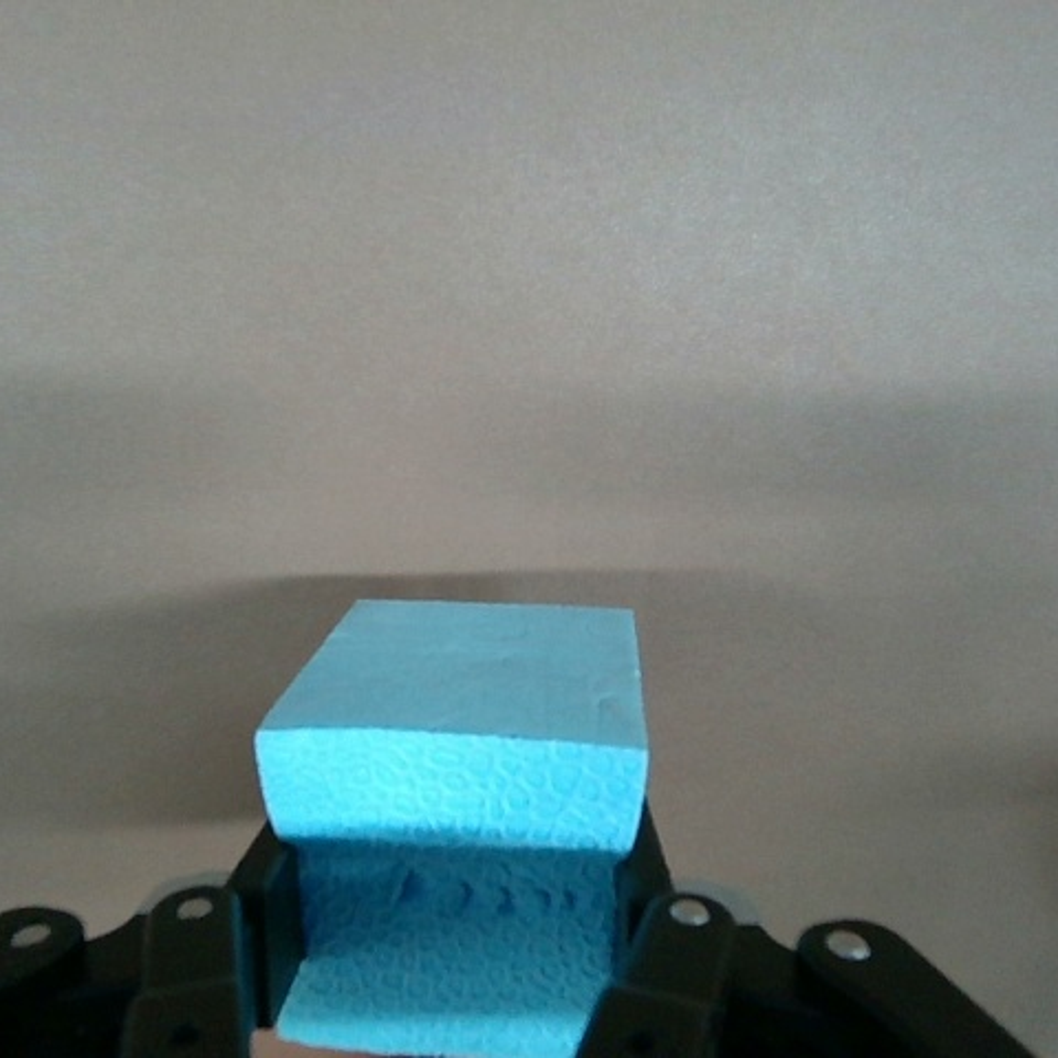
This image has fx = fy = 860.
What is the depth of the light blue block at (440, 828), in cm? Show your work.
True span ≈ 5.6 cm
Edge pixels: (273, 823), (632, 834)
Span in pixels = √((632 − 273)² + (834 − 823)²) = 359 px
Distance = focal length × true span ÷ span in pixels = 860 × 5.6 ÷ 359 = 13.4 cm
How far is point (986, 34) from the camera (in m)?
0.225
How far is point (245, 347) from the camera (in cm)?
21.1
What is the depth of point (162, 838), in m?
0.237
